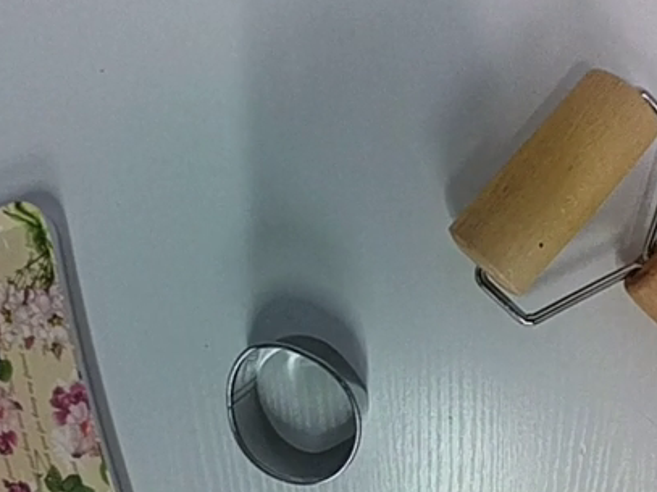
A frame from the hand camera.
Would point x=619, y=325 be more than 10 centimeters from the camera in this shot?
Yes
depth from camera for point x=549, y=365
23 centimeters
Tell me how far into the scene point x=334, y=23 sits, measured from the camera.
25 centimeters
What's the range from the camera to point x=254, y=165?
26 centimeters
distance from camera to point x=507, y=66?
24 centimeters
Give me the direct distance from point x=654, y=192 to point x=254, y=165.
19 centimeters
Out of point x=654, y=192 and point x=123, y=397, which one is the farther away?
Point x=123, y=397
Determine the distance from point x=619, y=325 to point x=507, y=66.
13 centimeters
